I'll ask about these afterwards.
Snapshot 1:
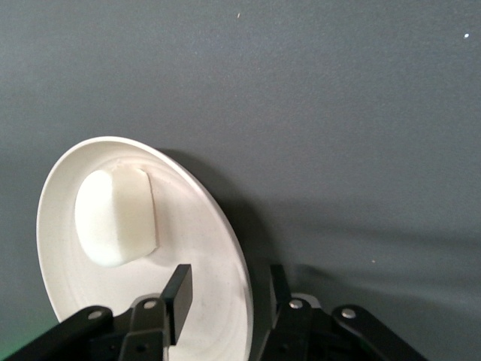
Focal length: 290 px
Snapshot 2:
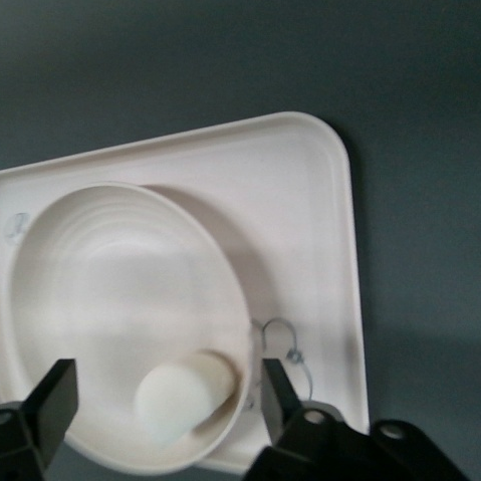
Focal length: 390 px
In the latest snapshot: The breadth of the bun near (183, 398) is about 44mm.
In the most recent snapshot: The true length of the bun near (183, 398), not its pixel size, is 65mm.
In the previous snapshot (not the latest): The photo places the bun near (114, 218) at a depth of 171mm.
